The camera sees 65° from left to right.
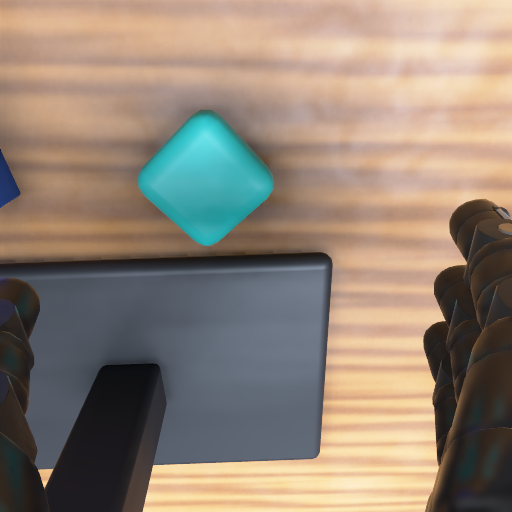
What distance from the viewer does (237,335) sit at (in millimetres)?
253

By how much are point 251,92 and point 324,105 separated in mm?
38

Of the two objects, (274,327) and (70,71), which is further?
(274,327)

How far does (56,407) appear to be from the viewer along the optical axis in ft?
0.913

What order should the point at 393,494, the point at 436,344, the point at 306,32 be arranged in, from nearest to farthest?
the point at 436,344 < the point at 306,32 < the point at 393,494

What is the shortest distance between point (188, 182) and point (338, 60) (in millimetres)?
95

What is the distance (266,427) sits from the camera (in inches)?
11.50

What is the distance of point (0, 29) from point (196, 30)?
0.300 ft

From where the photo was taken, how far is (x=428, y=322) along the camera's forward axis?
10.64 inches

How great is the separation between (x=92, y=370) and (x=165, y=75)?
0.189m

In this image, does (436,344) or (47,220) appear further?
(47,220)

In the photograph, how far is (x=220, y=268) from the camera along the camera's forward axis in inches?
9.12

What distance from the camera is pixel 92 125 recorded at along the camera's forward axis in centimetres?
20.7

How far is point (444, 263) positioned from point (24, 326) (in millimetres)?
229

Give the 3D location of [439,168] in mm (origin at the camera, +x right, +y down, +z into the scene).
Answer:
(102, -49, 222)

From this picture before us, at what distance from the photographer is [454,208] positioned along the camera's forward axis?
23.3cm

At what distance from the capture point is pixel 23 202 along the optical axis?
22.6 cm

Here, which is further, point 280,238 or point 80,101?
point 280,238

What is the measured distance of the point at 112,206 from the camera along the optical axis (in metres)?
0.228

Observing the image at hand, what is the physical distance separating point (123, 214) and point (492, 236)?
190 millimetres

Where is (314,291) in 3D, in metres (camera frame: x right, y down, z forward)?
(0.035, 0.021, 0.239)

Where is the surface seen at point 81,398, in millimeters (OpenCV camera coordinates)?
(-120, 98, 275)

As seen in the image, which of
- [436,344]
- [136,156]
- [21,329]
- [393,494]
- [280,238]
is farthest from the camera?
[393,494]
